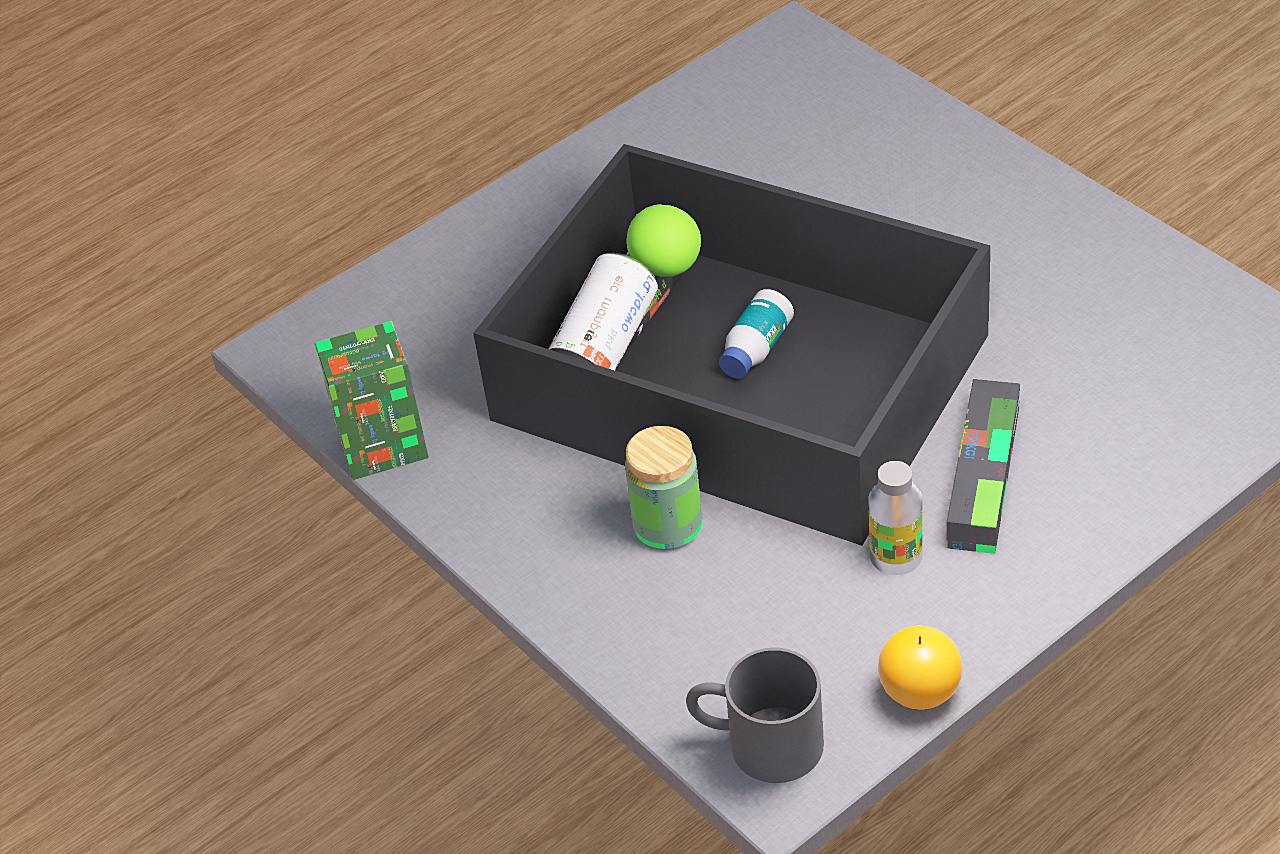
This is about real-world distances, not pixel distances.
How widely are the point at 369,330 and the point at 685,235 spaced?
0.318 metres

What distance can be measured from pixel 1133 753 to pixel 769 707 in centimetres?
82.6

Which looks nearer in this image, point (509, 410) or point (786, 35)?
point (509, 410)

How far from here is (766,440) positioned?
6.983 feet

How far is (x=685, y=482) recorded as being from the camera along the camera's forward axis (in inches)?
83.65

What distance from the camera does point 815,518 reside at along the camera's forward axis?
2173mm

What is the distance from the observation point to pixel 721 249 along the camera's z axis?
2.431 metres

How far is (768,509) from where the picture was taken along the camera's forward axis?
7.212 ft

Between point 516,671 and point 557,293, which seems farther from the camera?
point 516,671

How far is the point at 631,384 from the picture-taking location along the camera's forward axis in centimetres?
216.9

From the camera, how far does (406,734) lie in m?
2.830

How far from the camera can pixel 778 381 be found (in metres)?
2.318

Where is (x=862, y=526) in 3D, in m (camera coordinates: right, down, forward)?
(0.203, 0.091, 2.150)

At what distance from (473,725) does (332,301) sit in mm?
625

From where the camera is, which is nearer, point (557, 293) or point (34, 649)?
point (557, 293)

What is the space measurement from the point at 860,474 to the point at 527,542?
326 millimetres

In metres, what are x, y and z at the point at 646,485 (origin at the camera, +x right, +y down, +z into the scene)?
(0.006, 0.053, 2.121)
